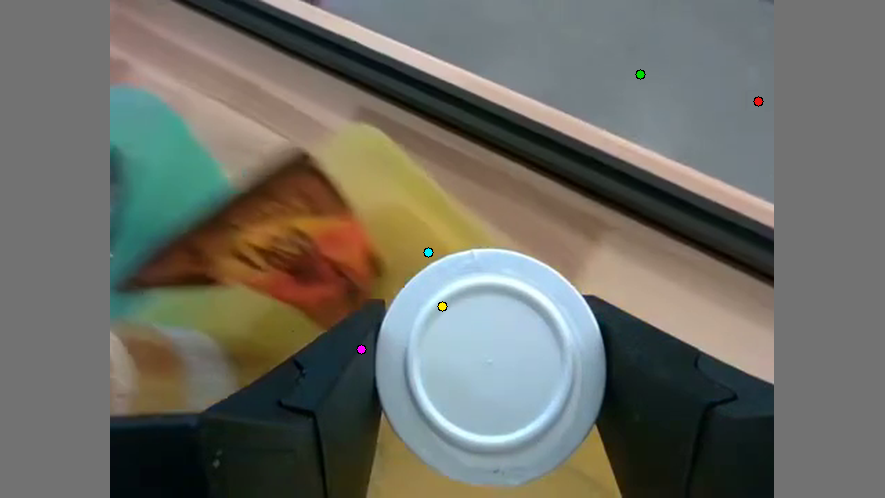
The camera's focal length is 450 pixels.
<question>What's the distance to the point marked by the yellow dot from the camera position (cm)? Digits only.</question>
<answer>8.7</answer>
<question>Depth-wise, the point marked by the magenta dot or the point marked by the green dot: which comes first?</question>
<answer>point marked by the magenta dot</answer>
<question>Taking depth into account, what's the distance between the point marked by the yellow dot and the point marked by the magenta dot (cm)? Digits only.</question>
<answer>1.8</answer>
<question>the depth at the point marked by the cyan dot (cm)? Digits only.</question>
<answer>25.9</answer>
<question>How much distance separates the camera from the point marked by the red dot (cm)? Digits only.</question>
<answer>25.2</answer>
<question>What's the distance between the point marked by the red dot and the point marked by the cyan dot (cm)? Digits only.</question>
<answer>20.6</answer>
